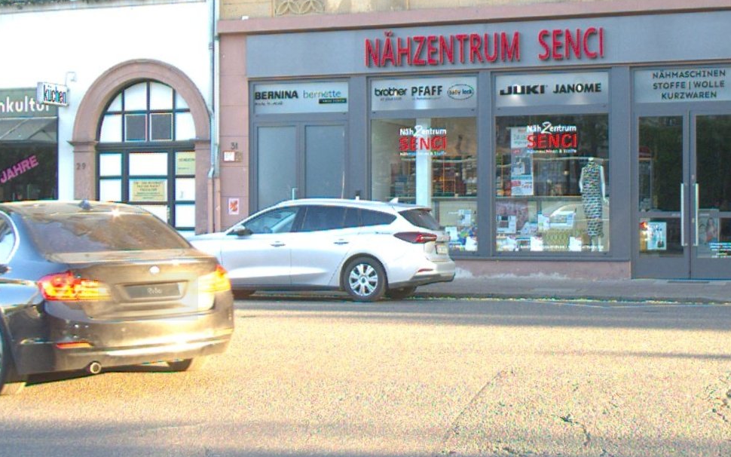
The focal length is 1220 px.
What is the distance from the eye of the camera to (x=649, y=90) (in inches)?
817

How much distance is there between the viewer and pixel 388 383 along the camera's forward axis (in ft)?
31.4

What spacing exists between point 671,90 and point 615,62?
41.9 inches

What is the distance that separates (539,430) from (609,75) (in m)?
14.4

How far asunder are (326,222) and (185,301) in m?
8.99

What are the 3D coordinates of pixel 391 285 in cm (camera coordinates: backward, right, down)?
(-1782, 39, 79)

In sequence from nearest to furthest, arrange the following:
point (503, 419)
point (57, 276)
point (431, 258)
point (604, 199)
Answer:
1. point (503, 419)
2. point (57, 276)
3. point (431, 258)
4. point (604, 199)

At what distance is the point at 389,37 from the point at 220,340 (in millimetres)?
13545

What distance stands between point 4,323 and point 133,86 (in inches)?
620

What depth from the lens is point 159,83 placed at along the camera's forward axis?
953 inches

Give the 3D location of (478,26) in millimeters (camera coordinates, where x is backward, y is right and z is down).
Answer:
(-21611, 2032, -3448)

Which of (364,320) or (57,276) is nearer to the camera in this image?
(57,276)

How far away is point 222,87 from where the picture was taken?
2349 cm

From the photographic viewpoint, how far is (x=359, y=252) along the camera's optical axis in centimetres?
1785

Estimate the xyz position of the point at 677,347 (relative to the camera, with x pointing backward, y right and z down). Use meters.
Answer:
(-11.17, 2.88, 1.05)

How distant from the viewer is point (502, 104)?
2161 centimetres

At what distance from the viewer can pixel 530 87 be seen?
2142 centimetres

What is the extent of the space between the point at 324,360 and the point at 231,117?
13.3m

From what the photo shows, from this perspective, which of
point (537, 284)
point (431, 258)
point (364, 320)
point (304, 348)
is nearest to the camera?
point (304, 348)

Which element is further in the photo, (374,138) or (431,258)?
(374,138)

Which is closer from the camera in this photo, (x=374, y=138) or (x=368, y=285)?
(x=368, y=285)

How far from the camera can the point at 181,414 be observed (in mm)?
8555

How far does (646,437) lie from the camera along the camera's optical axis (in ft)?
23.4
